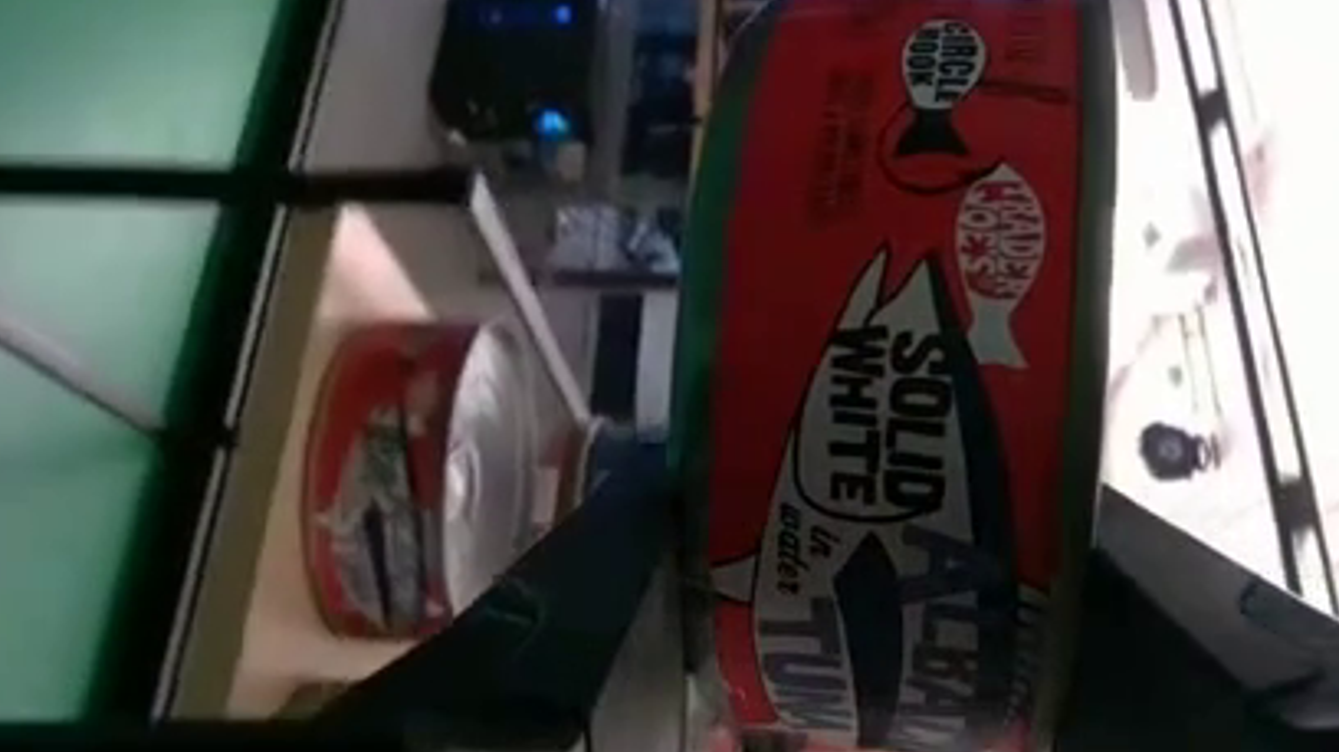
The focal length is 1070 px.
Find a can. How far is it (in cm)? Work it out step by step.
Location: (894, 280)
Opposite edges: (677, 349), (1105, 379)
Apparent span = sqrt((1105 - 677)^2 + (379 - 349)^2) = 429 px
Real span ≈ 3.3 cm
Depth = focal length * real span / apparent span = 1070 * 3.3 / 429 = 8.2 cm
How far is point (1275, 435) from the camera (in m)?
2.850
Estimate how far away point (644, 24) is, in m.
3.681
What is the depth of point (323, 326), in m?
0.250
